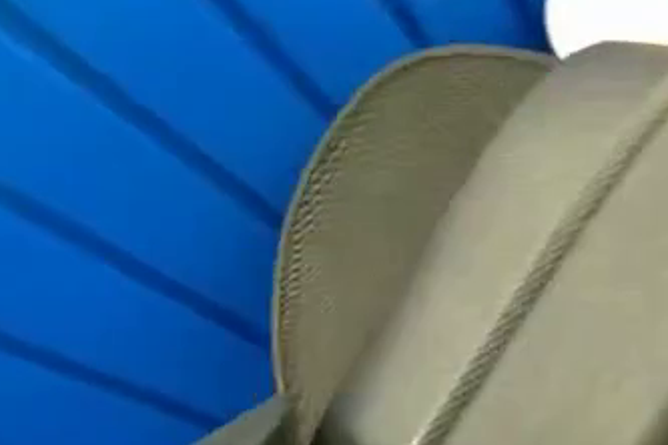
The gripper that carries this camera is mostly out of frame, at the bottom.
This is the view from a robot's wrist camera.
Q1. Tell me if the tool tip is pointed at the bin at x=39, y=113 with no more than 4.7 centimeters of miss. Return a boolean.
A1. false

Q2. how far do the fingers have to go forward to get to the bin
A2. 4.6 centimeters

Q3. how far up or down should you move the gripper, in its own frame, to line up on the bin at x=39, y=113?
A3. up: 4.8 centimeters

